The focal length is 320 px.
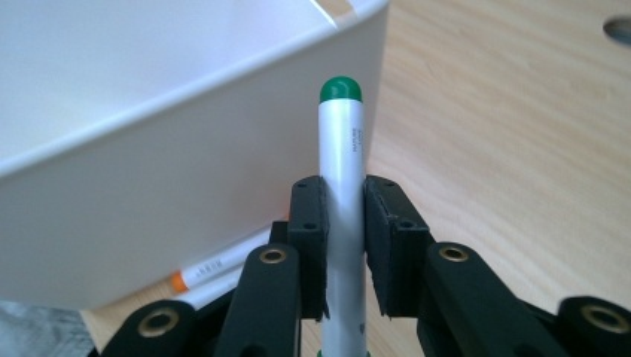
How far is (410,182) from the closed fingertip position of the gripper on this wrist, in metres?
0.152

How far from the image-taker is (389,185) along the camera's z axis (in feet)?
0.314

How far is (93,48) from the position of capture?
0.247 m

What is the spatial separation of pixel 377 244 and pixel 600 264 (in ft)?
0.697

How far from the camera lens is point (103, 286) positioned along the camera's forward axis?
7.56 inches

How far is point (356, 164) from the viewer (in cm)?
10.2

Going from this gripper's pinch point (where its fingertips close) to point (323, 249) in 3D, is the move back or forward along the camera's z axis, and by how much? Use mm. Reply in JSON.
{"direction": "back", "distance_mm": 36}

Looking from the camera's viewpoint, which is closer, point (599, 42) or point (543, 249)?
point (543, 249)

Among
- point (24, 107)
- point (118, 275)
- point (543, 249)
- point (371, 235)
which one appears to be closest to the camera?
point (371, 235)

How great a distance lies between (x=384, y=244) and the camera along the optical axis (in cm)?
7.9

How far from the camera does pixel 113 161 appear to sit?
0.120 metres

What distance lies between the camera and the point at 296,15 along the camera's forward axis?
0.259 meters

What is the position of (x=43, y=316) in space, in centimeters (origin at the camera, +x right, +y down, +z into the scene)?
(-19.7, 10.1, 23.4)

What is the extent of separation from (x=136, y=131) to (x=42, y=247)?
0.252ft

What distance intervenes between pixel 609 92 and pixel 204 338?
0.362 metres

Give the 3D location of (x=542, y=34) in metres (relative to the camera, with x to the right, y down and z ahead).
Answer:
(0.226, -0.142, 0.318)

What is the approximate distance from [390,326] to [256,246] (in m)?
0.101

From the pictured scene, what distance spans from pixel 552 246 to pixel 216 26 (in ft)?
1.010

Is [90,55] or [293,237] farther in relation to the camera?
[90,55]

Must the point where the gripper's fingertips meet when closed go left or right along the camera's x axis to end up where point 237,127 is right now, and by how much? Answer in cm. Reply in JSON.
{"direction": "left", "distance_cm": 4.2}

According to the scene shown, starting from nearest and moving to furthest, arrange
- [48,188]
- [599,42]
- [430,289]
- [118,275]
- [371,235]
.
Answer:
[430,289]
[371,235]
[48,188]
[118,275]
[599,42]

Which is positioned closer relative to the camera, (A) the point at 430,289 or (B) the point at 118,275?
(A) the point at 430,289

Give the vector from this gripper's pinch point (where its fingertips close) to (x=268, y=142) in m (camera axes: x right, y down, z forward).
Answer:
(-0.031, -0.024, 0.044)

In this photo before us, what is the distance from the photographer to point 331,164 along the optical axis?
0.102 meters

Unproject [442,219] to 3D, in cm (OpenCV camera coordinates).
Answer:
(9.2, 3.0, 23.3)

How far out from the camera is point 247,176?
0.171 m

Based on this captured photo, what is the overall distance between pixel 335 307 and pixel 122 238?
123 mm
